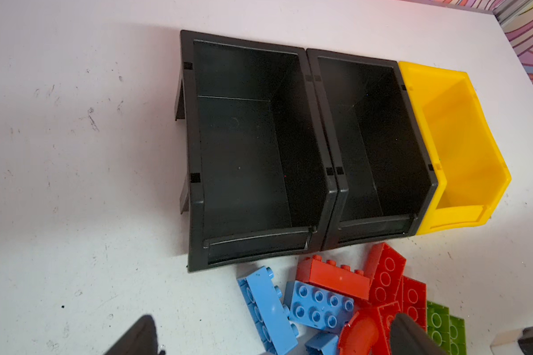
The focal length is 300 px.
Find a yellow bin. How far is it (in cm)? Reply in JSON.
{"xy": [468, 162], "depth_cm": 39.0}
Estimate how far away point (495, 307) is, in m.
0.37
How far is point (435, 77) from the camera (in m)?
0.37
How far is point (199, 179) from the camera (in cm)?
21.9
